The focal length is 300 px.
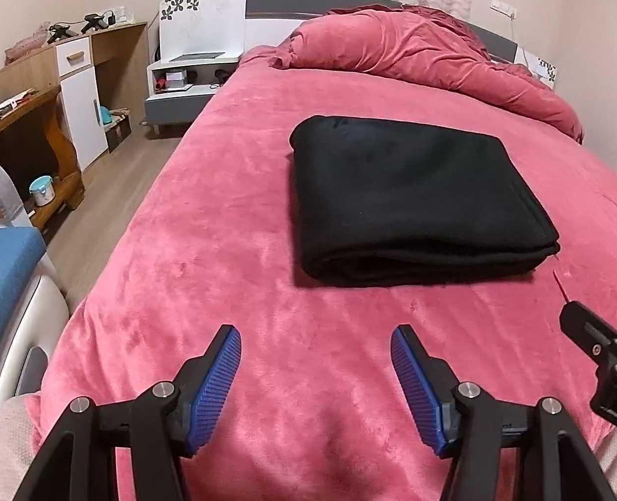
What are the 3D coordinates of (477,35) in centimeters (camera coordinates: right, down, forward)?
(120.5, -155.1, 154.6)

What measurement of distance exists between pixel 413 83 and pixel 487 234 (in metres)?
1.084

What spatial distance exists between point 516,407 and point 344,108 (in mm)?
715

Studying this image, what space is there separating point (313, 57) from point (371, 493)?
125.1 cm

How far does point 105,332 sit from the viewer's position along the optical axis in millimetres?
221

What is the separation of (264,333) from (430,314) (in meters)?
0.155

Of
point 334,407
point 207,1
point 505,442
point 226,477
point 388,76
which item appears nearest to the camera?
point 505,442

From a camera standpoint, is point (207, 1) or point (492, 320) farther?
point (207, 1)

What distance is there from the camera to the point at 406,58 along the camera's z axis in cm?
103.4

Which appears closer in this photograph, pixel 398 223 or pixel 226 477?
pixel 226 477

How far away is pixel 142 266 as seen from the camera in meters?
0.285

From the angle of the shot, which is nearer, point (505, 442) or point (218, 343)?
point (505, 442)

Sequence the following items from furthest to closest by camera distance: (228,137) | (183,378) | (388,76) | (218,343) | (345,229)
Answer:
(388,76)
(228,137)
(345,229)
(218,343)
(183,378)

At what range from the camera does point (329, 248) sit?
0.827ft

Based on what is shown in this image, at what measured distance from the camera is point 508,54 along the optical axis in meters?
1.610

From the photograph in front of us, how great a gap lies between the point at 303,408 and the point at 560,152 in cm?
116.4

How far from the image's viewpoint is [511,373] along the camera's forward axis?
0.225 meters

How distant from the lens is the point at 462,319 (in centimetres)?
26.9

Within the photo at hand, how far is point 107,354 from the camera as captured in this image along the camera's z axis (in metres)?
0.209

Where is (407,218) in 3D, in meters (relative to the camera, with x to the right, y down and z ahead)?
(0.088, -0.029, 0.262)

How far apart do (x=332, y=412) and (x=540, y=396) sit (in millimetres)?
204

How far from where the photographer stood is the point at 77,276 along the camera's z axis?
83.0cm

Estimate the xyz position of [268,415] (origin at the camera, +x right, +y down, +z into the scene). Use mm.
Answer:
(-30, 123, 203)
